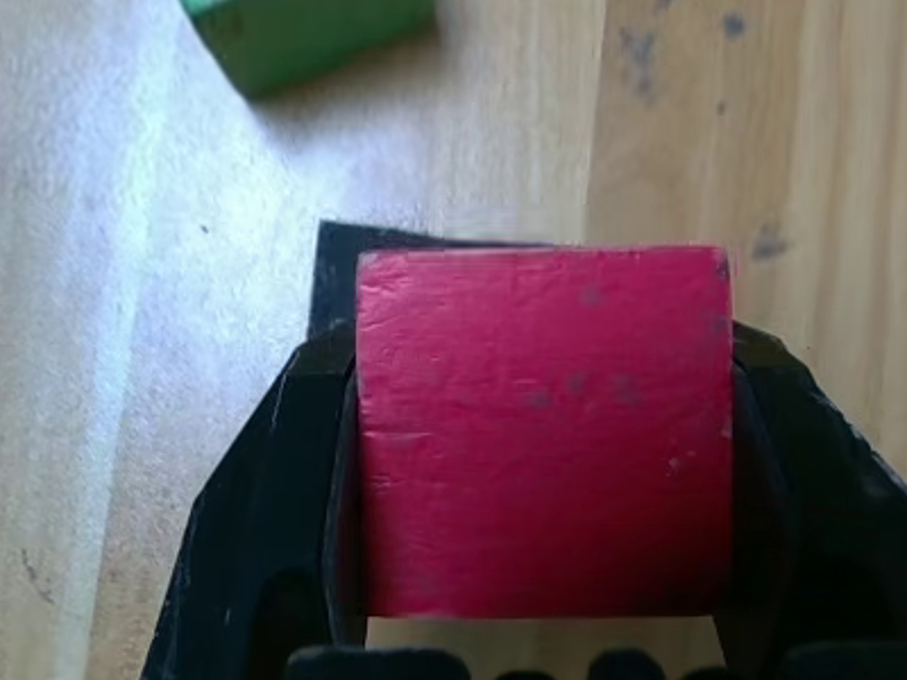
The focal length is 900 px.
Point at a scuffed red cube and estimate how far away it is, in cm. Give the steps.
Pixel: (545, 431)
Endpoints: (359, 432), (731, 432)
Size in the image = 731 - 359 = 372 px
True size ≈ 4.0 cm
Depth = focal length · true size / size in the image = 900 · 4.0 / 372 = 9.7 cm
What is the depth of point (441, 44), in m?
0.166
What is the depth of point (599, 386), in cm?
9.4
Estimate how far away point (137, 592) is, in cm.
15.5
